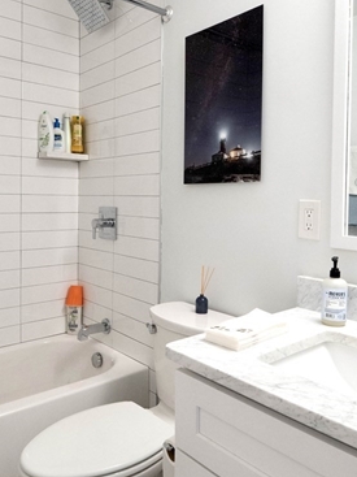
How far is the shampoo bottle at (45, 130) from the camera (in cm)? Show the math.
Edge pixels: (45, 111), (44, 154)
Actual size ≈ 24.4 cm
Apparent size = √((45 − 44)² + (154 − 111)²) = 43 px
Focal length ≈ 400 px
Distance = focal length × actual size ÷ apparent size = 400 × 24.4 ÷ 43 = 227.0 cm
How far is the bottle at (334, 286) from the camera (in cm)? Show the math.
Edge pixels: (336, 255), (332, 326)
Actual size ≈ 20.0 cm
Apparent size = √((336 − 332)² + (326 − 255)²) = 71 px
Distance = focal length × actual size ÷ apparent size = 400 × 20.0 ÷ 71 = 112.7 cm
